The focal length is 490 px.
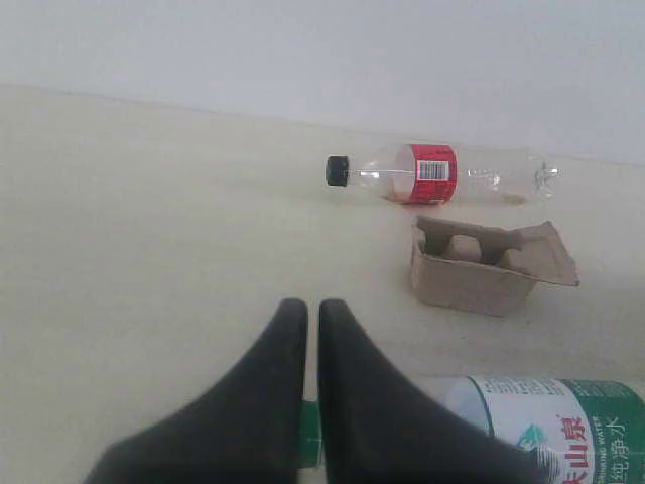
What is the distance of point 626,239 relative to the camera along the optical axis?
0.53 m

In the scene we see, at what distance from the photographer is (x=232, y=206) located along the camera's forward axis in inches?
19.75

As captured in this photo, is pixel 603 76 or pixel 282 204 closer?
pixel 282 204

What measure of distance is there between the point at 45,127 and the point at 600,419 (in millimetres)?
615

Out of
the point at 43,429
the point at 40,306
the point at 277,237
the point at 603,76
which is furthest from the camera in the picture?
the point at 603,76

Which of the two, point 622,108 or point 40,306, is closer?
point 40,306

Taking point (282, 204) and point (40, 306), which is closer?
point (40, 306)

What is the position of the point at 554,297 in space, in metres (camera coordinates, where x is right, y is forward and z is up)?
(0.205, 0.438, -0.069)

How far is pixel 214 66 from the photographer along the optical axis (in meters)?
0.65

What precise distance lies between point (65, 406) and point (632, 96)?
2.329ft

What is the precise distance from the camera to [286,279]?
42.0cm

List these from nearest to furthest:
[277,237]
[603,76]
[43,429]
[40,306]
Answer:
[43,429]
[40,306]
[277,237]
[603,76]

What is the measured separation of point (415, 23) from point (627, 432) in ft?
1.61

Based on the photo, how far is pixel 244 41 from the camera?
62.4 centimetres

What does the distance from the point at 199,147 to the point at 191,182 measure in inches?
3.19

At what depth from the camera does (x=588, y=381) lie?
291mm

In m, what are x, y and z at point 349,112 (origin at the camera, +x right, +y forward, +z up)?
(0.039, 0.676, 0.146)

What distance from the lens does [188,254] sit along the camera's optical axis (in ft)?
1.42

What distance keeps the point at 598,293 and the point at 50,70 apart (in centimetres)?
69.1

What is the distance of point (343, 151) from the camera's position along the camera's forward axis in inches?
24.92

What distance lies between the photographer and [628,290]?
45.7cm

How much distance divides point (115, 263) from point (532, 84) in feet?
1.78

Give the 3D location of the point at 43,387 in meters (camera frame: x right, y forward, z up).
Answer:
(-0.172, 0.311, -0.104)
